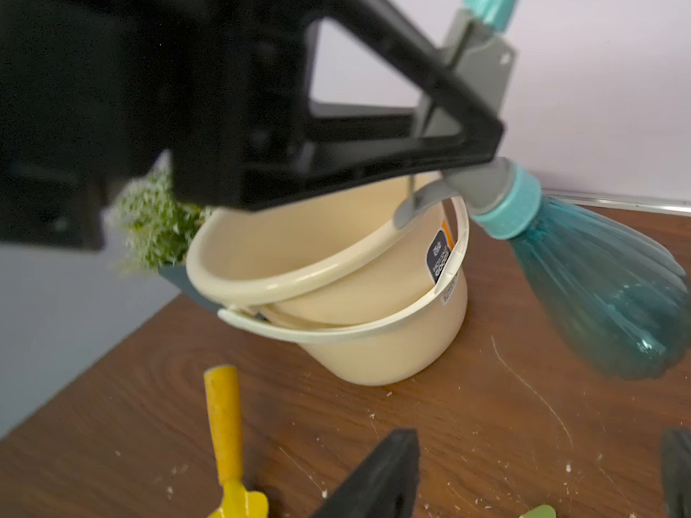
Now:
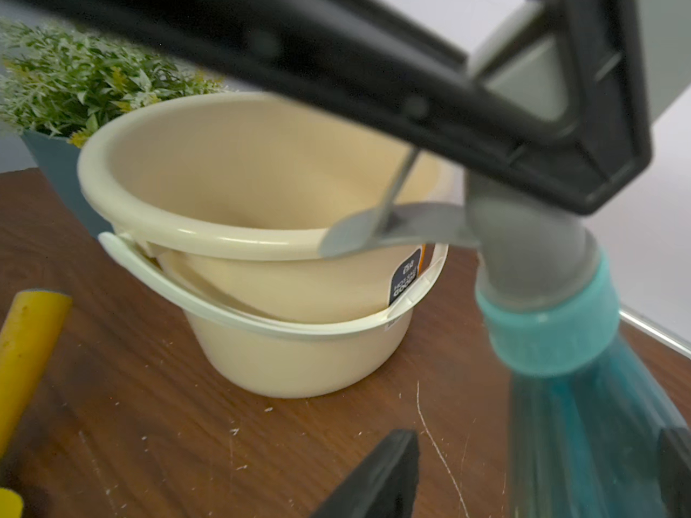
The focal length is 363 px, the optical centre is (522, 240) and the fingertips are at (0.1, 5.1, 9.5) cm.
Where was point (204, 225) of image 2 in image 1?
[281, 277]
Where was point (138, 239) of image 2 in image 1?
[241, 306]
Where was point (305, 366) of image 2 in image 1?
[397, 352]
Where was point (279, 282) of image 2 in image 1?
[347, 297]
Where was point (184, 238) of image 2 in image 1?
[271, 292]
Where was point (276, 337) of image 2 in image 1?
[364, 336]
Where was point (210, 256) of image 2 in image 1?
[293, 297]
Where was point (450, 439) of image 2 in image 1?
[529, 368]
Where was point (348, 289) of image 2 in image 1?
[400, 283]
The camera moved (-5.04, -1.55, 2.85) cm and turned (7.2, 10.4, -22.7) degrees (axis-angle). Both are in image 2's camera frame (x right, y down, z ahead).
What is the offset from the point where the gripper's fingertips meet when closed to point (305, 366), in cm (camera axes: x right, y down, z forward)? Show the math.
In image 1: (397, 352)
Lens distortion: small, but non-square pixels can throw off triangulation
Depth by eye ≈ 26.9 cm
Right of the camera ≈ -16.2 cm
Down from the camera ≈ 8.7 cm
From the fingertips = (right, down, depth) − fingertips = (-16.2, 8.7, 26.9) − (0.1, 5.1, 9.5) = (-16.3, 3.6, 17.4) cm
Between the fingers? no
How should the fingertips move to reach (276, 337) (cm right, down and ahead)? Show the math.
In image 1: (364, 336)
Lens distortion: small, but non-square pixels can throw off triangulation
Depth by eye ≈ 22.6 cm
Right of the camera ≈ -15.4 cm
Down from the camera ≈ 5.6 cm
From the fingertips = (right, down, depth) − fingertips = (-15.4, 5.6, 22.6) − (0.1, 5.1, 9.5) = (-15.5, 0.5, 13.1) cm
Between the fingers? no
